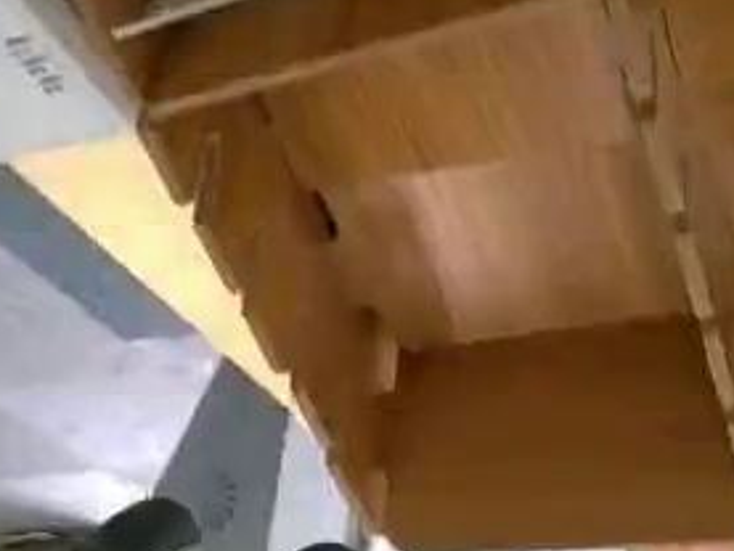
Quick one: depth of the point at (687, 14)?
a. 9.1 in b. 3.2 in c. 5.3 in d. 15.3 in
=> a
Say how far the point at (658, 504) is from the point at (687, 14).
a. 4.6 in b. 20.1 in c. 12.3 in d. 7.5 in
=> a
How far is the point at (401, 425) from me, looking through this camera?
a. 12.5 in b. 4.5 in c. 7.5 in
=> a
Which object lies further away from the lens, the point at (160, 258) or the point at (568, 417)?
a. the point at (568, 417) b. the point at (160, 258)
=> b
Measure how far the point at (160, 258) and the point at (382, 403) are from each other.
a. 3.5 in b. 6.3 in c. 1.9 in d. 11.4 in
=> b
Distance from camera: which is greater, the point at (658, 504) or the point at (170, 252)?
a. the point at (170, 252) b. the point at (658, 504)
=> a
